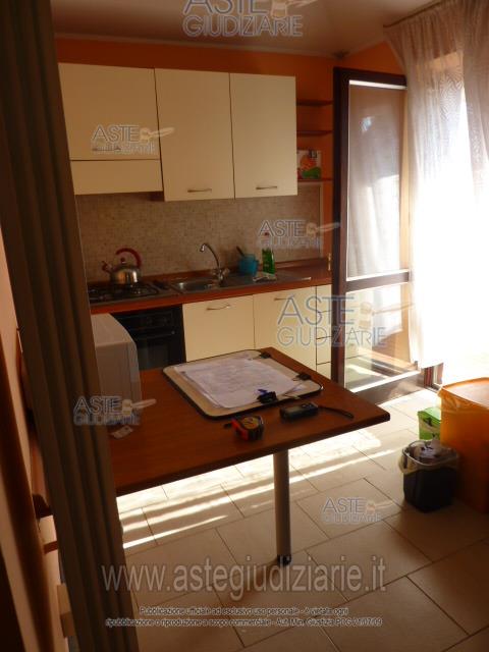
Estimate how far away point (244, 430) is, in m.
1.293
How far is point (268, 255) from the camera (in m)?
3.256
